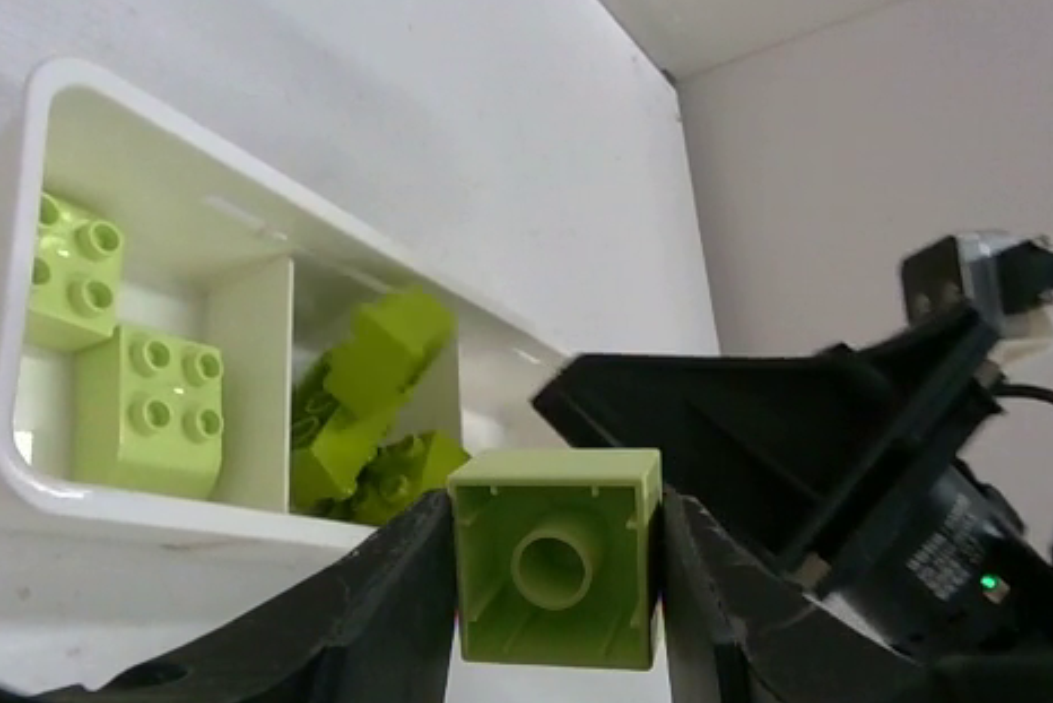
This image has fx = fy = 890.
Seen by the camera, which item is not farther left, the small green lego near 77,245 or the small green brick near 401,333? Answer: The small green brick.
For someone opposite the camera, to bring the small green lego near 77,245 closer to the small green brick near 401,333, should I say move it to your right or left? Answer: Left.
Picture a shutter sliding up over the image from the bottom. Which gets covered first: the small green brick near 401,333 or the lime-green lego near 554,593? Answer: The lime-green lego.
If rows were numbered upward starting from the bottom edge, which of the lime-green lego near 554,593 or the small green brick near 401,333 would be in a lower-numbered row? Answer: The lime-green lego.
